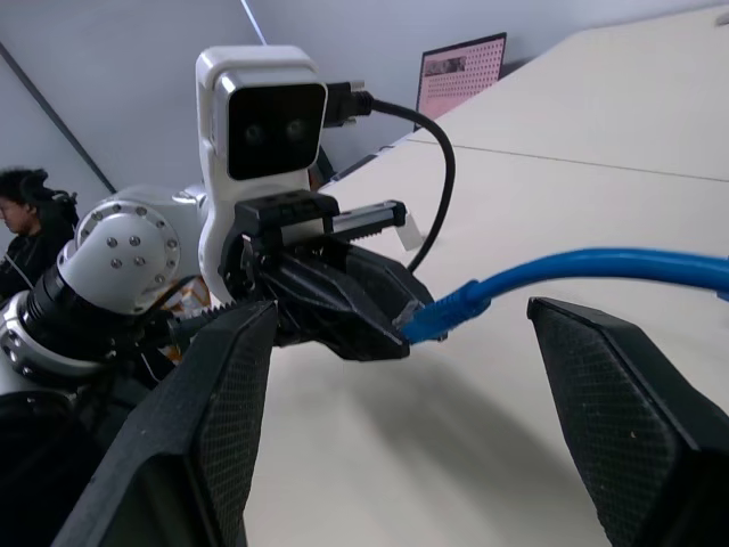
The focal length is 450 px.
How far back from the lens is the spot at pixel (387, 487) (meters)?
0.238
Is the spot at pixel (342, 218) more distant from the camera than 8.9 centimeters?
Yes.
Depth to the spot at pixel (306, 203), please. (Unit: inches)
7.1
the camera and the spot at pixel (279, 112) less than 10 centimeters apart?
No.
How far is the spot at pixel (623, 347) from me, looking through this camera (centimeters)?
7.1
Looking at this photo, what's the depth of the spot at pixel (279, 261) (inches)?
6.8
